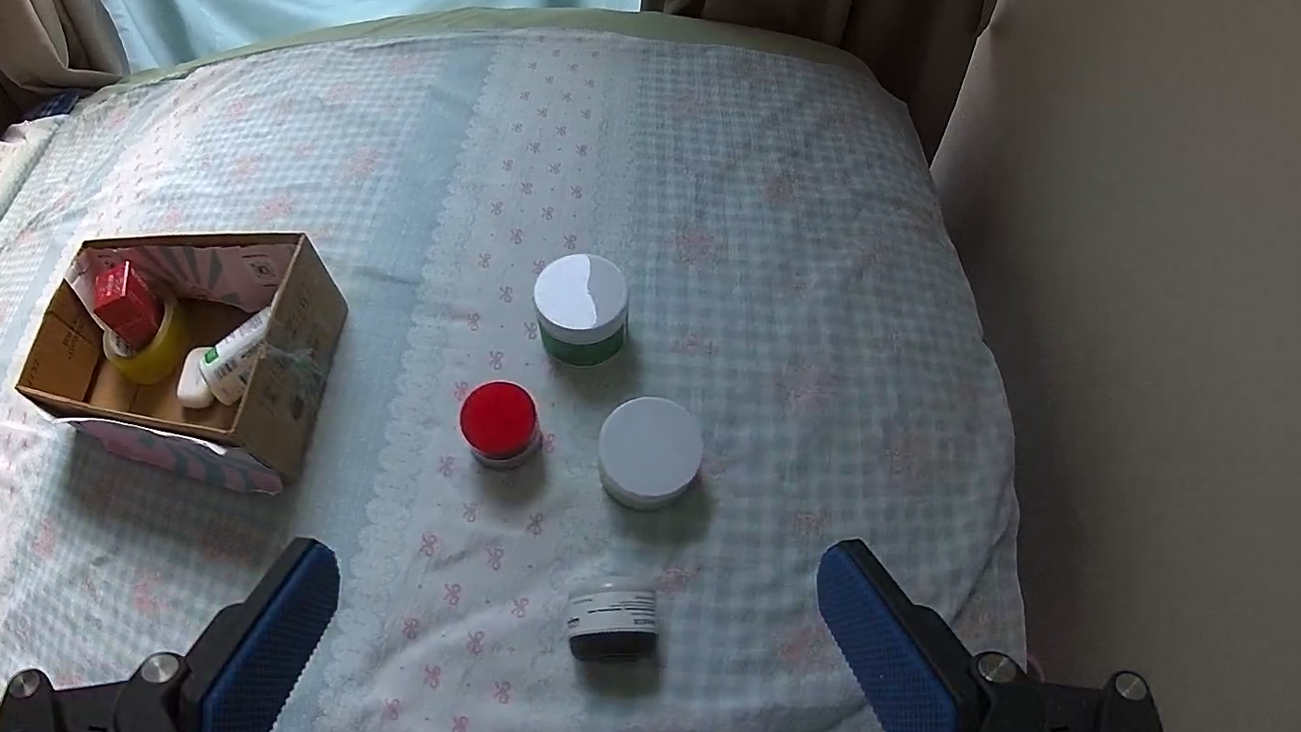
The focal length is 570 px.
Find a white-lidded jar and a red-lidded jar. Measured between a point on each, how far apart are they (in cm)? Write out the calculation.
White-lidded jar: at (651, 451), depth ≈ 36.4 cm
Red-lidded jar: at (498, 422), depth ≈ 38.0 cm
Gap in the image plane ≈ 10.3 cm
Depth gap = 38.0 - 36.4 = 1.6 cm
Total distance = √(gap in the image plane² + depth gap²) = √(10.3² + 1.6²) = 10.4 cm
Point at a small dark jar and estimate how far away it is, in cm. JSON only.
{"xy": [614, 620], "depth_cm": 30.7}
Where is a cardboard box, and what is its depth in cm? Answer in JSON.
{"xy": [296, 345], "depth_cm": 38.7}
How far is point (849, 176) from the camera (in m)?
0.52
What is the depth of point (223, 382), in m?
0.40
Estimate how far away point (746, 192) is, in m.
0.50
